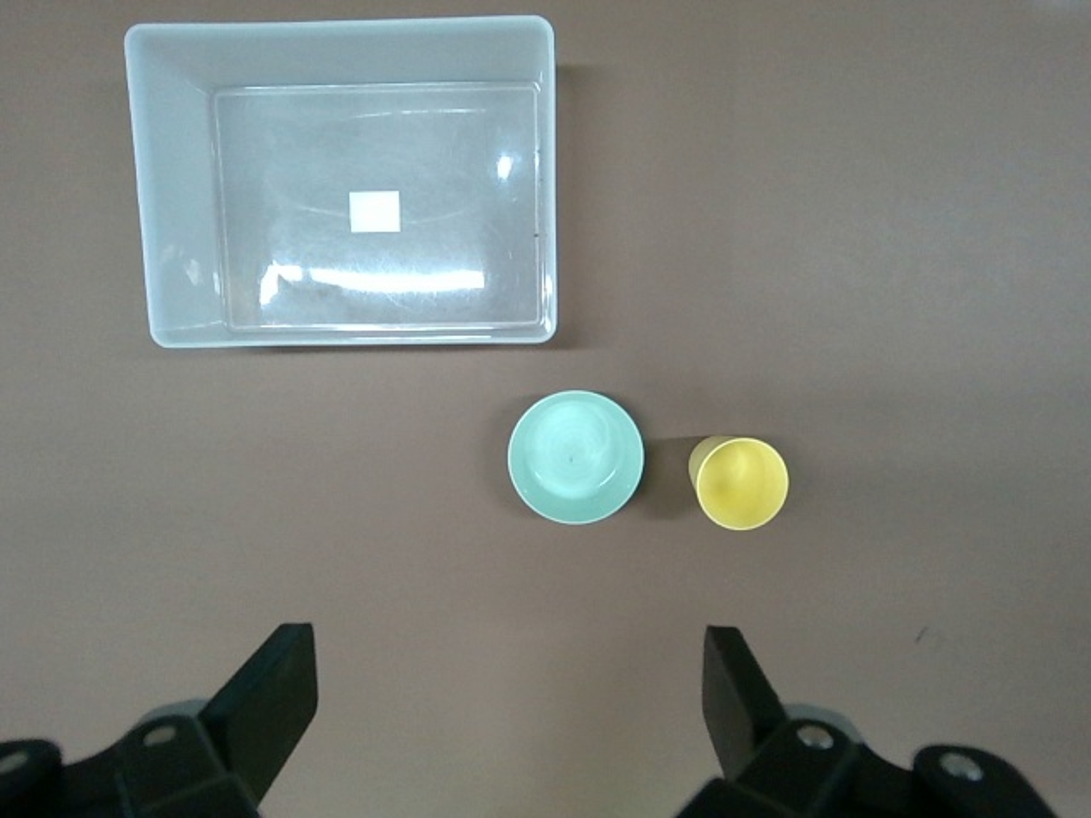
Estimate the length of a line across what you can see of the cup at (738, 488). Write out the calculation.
Real size ≈ 7.6 cm
Endpoints: (738, 438), (738, 529)
Apparent size = 529 - 438 = 91 px
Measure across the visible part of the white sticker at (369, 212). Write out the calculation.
Real size ≈ 4.5 cm
Endpoints: (350, 212), (399, 212)
Apparent size = 399 - 350 = 49 px
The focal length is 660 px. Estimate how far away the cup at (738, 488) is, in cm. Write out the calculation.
Depth = focal length · real size / apparent size = 660 · 7.6 / 91 = 55.1 cm
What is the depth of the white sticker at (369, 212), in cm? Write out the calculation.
Depth = focal length · real size / apparent size = 660 · 4.5 / 49 = 60.6 cm
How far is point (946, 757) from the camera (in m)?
0.098
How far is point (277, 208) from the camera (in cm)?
60.0
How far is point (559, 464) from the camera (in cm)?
62.4
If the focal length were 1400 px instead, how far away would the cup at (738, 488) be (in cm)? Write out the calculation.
Depth = focal length · real size / apparent size = 1400 · 7.6 / 91 = 116.9 cm
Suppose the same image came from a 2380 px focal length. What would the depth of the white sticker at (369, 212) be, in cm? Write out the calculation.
Depth = focal length · real size / apparent size = 2380 · 4.5 / 49 = 218.6 cm
